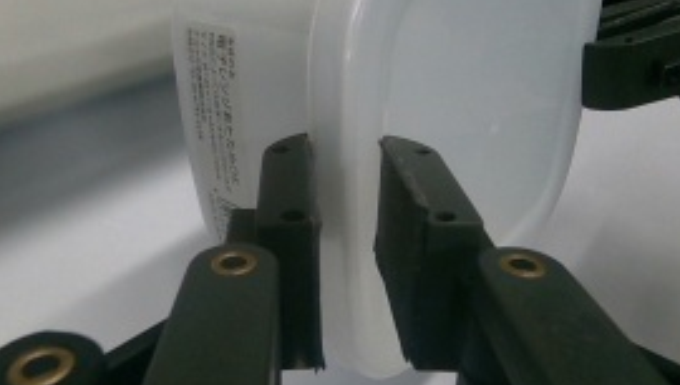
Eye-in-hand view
Tell me how far into the scene point 640,117 sits, measured from the camera.
=> ~41.9 cm
Quick check: how far is point 353,89 from point 394,207?
=> ~2.5 cm
How far is point 640,117 from point 635,222?
=> ~11.7 cm
What is the depth value of point 394,207?
=> ~9.9 cm
Can you tell me which is farther away, point 547,109 or point 187,343?
=> point 547,109
